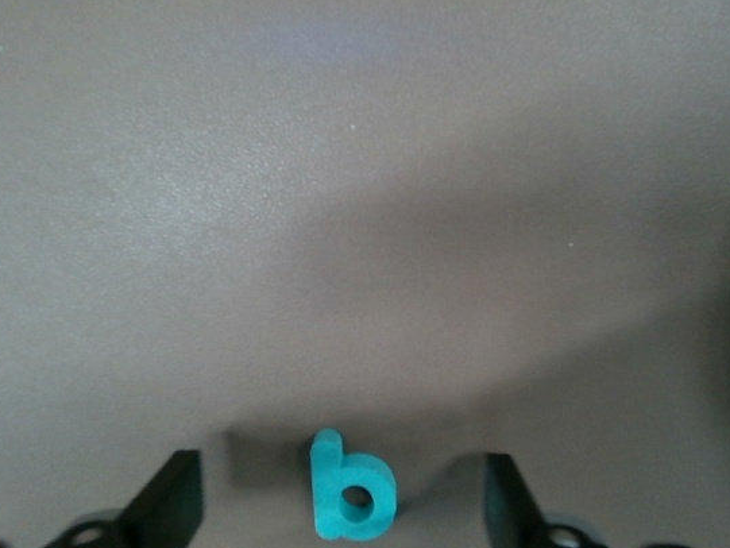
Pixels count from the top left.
**Taking depth into account, what's the distance between the spot at pixel (227,289) and the spot at pixel (717,421)? (Unit: centimeters) Roughly is fine.**
15

**Taking depth into account, what's the distance between the spot at pixel (520,158) and the spot at pixel (391,421)? (Unit: centimeters) Roughly is fine.**
8

**Taking depth into account, what's the distance between the spot at pixel (66,72) and the spot at pixel (298,30)? (Unit: centimeters) Roughly is fine.**
7

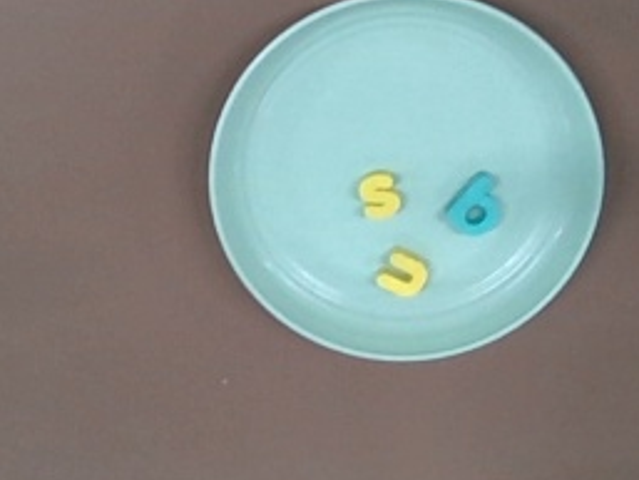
**Taking depth into account, what's the distance between the spot at pixel (538,421) and the spot at pixel (394,8)? (Unit: centimeters) Roughly is fine.**
26

**Taking depth into account, what's the distance between the spot at pixel (540,6) and the spot at pixel (274,13)? (Unit: centimeters) Roughly is fine.**
13

**Taking depth into account, what's the distance between the spot at pixel (466,421) and the spot at pixel (292,366)? (Unit: centimeters) Roughly is fine.**
11

